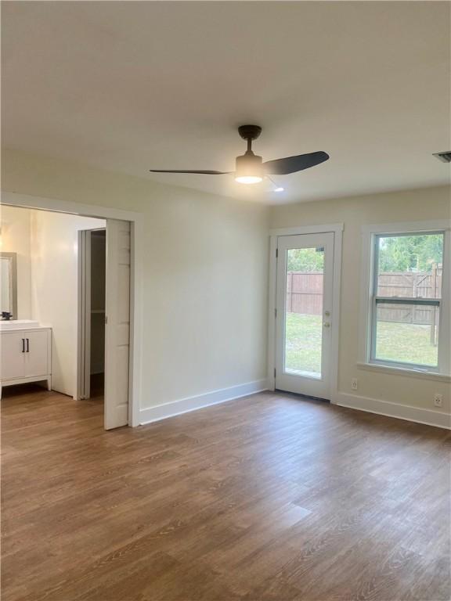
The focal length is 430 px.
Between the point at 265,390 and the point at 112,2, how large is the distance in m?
4.82

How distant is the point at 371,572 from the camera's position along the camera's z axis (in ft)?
7.09

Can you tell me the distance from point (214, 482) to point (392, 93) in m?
2.73

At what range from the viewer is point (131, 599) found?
1957 millimetres

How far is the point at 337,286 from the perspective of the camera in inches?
199

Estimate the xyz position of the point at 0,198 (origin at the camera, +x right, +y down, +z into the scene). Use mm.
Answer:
(-1737, -788, 3289)

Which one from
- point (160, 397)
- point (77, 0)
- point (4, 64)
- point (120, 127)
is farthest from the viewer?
point (160, 397)

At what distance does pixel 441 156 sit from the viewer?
130 inches

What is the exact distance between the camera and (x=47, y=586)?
79.7 inches

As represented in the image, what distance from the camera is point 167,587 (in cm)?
204

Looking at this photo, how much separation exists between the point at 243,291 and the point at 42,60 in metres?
3.70

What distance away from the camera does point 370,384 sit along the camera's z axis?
4852 millimetres

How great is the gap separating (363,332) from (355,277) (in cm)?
64

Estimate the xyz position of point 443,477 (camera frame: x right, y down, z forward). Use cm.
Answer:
(164, 134, 321)

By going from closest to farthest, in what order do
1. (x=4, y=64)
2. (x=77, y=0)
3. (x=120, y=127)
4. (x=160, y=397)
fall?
(x=77, y=0) → (x=4, y=64) → (x=120, y=127) → (x=160, y=397)

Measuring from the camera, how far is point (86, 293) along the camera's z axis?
5.04m

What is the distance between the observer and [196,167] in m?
3.76

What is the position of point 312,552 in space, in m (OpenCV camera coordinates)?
(0.47, 1.37, 2.32)

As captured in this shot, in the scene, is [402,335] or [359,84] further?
[402,335]

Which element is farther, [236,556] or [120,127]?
[120,127]

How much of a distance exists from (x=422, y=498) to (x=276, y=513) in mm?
1049

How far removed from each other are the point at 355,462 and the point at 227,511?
1.28 metres

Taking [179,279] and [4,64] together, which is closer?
[4,64]
